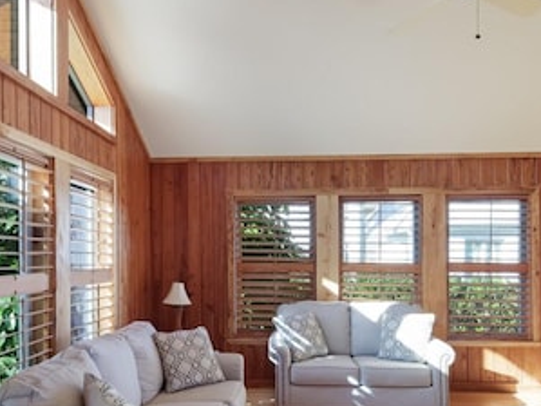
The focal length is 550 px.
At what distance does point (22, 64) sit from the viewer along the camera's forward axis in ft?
11.3

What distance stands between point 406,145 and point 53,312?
3.69 m

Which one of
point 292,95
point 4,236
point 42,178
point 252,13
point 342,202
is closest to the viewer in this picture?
point 4,236

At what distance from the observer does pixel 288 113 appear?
5.16 meters

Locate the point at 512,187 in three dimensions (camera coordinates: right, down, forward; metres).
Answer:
(2.46, -0.15, 5.68)

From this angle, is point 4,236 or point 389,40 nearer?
point 4,236

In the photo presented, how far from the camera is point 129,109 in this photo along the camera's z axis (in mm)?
5192

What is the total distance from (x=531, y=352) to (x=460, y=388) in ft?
2.63

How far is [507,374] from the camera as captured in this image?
554 cm

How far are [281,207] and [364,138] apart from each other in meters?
1.13

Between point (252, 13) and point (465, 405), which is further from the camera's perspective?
point (465, 405)

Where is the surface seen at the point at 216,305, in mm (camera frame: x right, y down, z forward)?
(-578, 1088, 5770)

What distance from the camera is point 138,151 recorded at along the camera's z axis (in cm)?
547

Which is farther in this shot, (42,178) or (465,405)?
(465,405)

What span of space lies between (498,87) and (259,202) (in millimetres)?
2526

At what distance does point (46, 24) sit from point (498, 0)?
2.73m

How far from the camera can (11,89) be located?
2985 millimetres

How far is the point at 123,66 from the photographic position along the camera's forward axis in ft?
15.5

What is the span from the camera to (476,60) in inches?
179

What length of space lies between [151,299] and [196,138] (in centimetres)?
173

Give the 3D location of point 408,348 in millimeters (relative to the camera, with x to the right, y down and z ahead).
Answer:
(1205, 1288, 4822)

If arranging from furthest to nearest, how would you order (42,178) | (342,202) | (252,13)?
(342,202)
(252,13)
(42,178)

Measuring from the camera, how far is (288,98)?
497cm
